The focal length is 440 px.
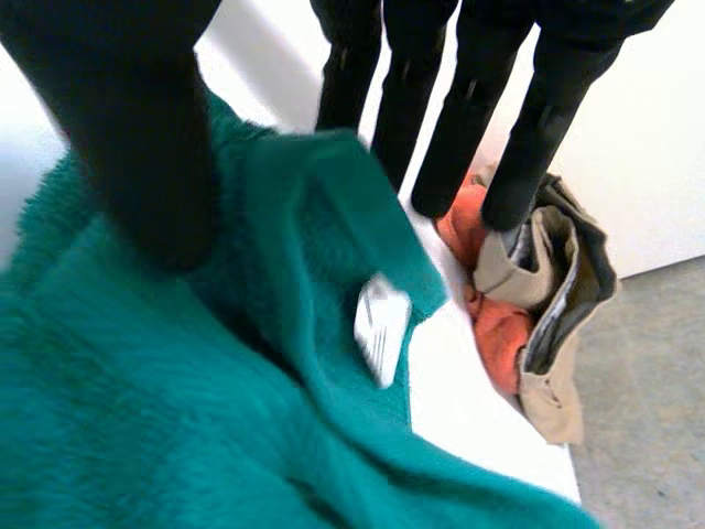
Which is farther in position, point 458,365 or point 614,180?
point 614,180

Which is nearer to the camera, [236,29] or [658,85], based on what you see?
[236,29]

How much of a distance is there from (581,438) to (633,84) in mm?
486

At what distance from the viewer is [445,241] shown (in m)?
0.441

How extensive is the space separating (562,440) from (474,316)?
0.275 meters

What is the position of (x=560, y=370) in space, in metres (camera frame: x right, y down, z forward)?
(0.244, 0.127, 0.499)

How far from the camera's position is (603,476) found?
2.021ft

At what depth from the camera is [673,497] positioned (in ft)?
1.831

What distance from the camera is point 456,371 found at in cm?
35.0

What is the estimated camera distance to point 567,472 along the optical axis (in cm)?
59.9

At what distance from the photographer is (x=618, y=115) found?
589 millimetres

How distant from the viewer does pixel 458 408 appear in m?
0.325

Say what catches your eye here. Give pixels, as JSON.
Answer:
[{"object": "white tag", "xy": [382, 322]}, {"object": "towel", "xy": [166, 419]}]

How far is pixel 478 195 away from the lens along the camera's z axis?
44.4 centimetres

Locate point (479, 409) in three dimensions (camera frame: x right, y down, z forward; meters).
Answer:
(0.110, 0.125, 0.364)

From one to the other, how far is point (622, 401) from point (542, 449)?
0.252 meters

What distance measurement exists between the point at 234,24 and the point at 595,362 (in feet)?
2.438

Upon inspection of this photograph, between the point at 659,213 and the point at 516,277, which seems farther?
the point at 659,213
